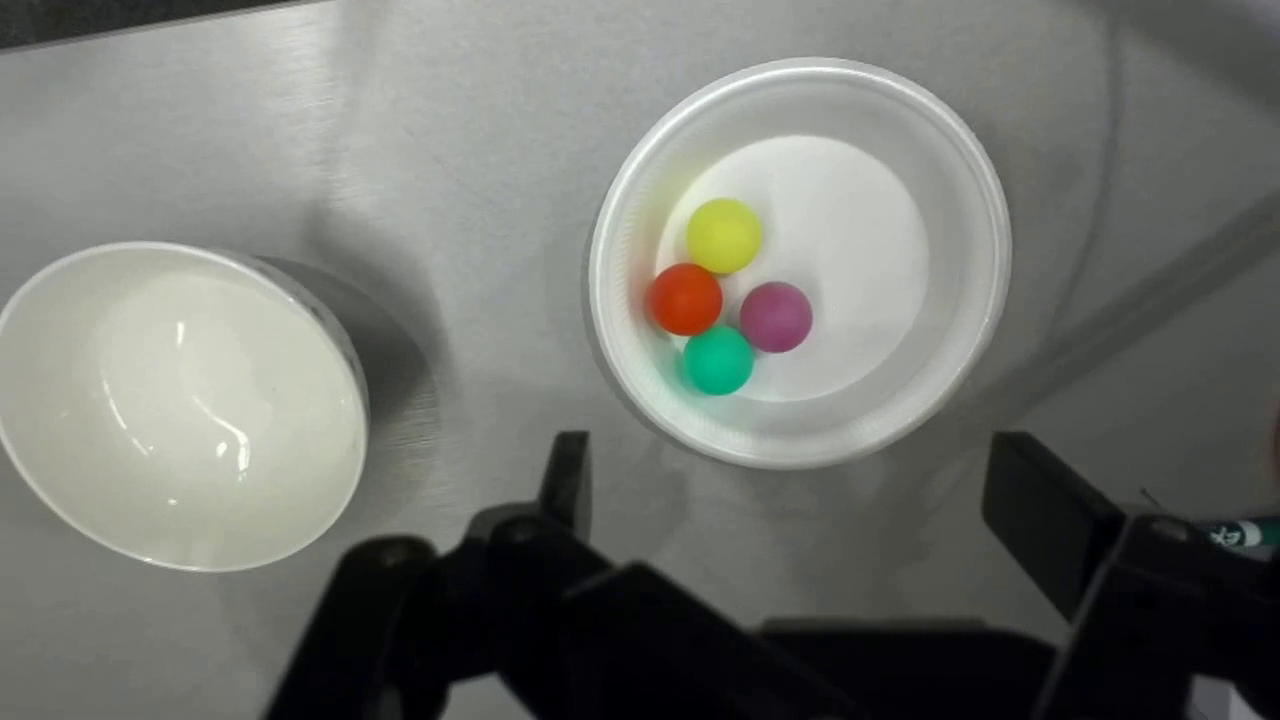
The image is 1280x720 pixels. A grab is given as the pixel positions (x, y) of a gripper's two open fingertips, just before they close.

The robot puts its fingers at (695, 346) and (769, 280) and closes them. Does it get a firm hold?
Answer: No

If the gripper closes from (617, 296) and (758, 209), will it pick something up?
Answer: No

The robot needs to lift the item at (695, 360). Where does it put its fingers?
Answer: [[668, 359], [798, 267]]

